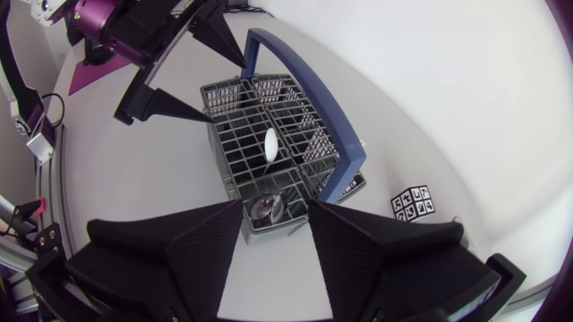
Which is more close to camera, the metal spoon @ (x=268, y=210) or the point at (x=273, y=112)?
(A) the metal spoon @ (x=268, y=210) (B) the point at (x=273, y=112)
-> (A) the metal spoon @ (x=268, y=210)
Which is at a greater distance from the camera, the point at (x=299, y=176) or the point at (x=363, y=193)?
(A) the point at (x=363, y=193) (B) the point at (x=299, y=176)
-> (A) the point at (x=363, y=193)
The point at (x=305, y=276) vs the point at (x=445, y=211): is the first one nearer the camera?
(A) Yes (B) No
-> (A) Yes
